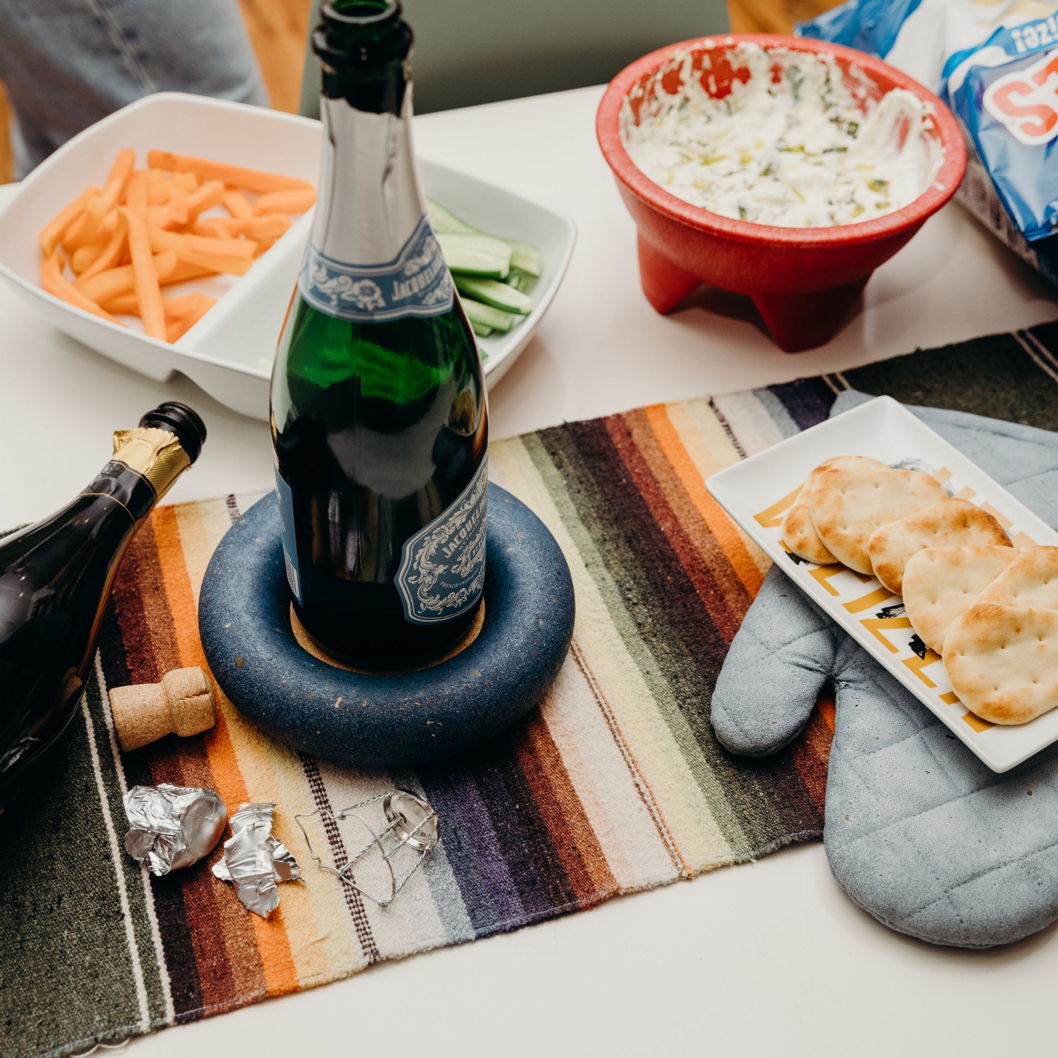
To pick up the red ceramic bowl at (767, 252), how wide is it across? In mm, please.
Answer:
154 mm
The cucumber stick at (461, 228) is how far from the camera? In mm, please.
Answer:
812 mm
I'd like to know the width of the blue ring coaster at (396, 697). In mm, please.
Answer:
149 mm
